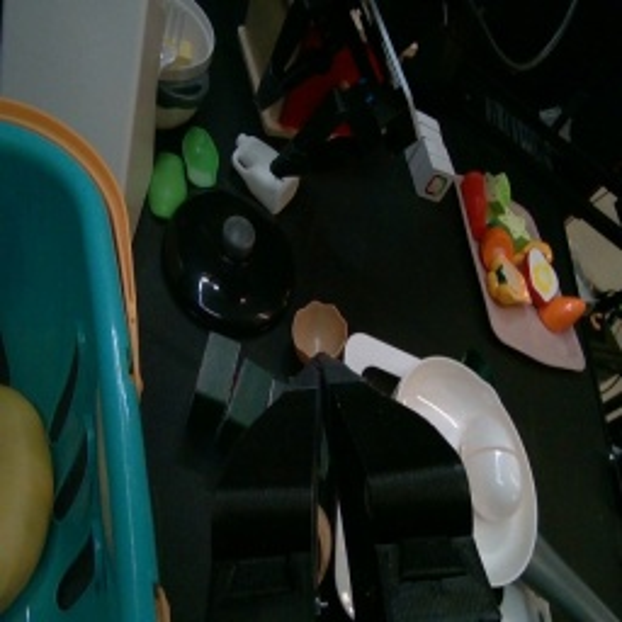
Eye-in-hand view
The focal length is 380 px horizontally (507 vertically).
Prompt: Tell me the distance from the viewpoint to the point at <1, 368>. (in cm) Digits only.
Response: 25.4

